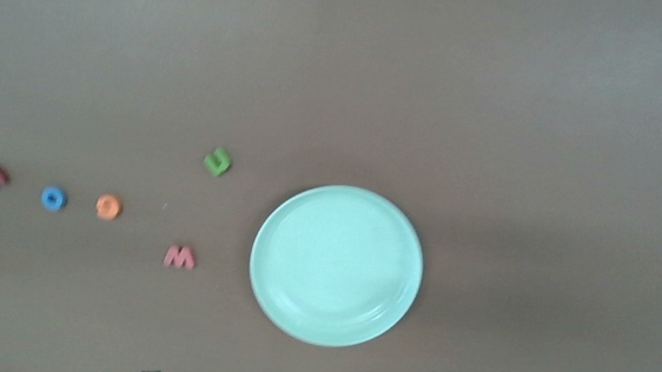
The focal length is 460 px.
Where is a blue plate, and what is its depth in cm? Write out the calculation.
Location: (337, 256)
Opposite edges: (250, 266), (422, 266)
Apparent span = 422 - 250 = 172 px
True span ~ 19.9 cm
Distance from the camera = focal length * true span / apparent span = 460 * 19.9 / 172 = 53.2 cm
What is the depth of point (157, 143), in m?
0.520
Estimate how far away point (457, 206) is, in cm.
53.2
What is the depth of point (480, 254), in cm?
54.7
